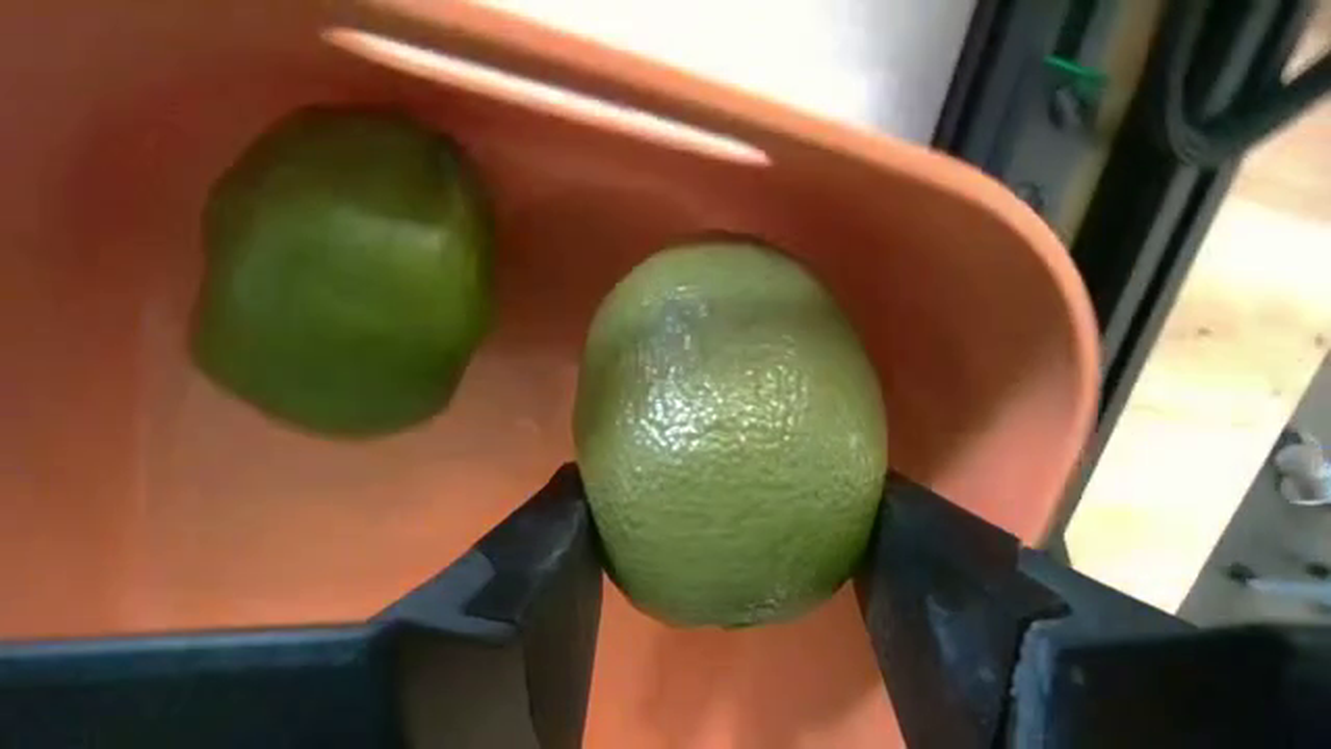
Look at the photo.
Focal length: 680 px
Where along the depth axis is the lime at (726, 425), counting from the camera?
0.081 m
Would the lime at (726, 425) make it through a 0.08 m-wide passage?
yes
